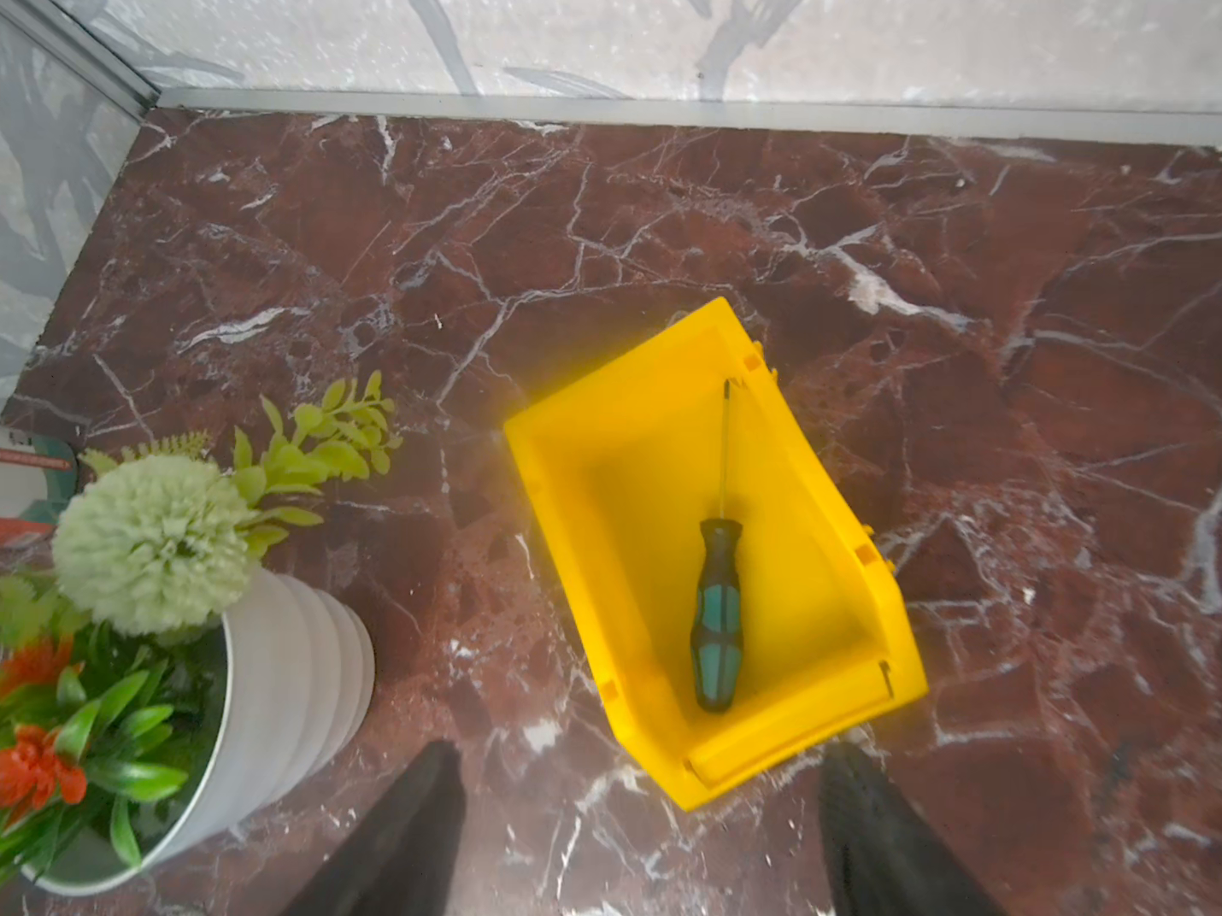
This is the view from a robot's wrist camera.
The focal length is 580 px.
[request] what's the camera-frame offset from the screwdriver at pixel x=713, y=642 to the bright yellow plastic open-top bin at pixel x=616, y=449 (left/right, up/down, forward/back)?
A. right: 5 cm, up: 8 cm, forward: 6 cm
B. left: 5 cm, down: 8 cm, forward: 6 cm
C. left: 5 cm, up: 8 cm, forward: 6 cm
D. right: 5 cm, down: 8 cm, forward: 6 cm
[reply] C.
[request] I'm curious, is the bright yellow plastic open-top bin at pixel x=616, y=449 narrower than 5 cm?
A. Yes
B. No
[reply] B.
